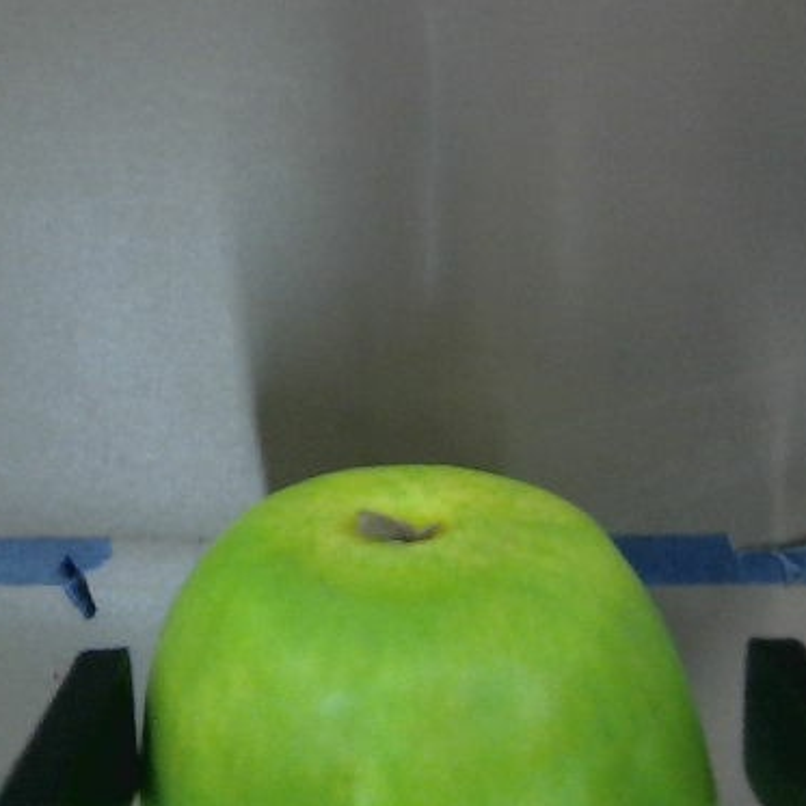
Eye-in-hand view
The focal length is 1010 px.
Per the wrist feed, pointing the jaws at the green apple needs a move up.
